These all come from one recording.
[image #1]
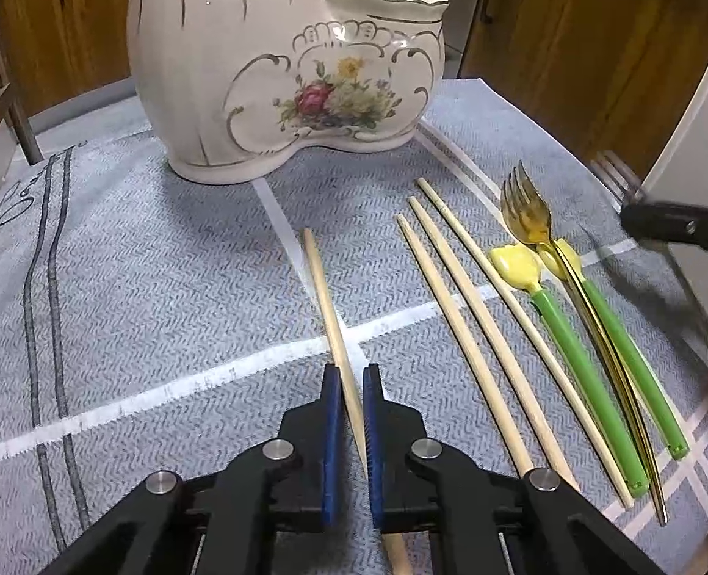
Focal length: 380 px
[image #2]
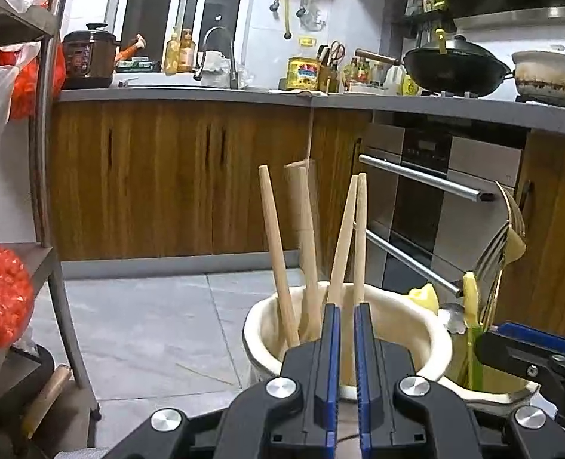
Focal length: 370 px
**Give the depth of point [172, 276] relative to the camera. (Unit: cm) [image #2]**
Approx. 156 cm.

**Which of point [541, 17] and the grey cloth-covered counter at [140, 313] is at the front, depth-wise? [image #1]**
The grey cloth-covered counter at [140, 313].

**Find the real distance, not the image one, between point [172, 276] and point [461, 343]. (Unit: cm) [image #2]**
Approx. 150 cm.

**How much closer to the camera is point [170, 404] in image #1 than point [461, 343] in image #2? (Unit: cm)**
8 cm.

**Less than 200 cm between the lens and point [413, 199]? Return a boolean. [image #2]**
True

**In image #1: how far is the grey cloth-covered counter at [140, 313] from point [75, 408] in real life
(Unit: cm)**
Approx. 5 cm.

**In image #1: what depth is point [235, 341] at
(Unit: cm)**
Approx. 13 cm.

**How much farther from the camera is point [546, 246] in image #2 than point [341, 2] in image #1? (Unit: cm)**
38 cm.

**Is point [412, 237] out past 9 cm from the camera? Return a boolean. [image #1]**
True

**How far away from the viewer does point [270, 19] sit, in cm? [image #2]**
Approx. 182 cm.

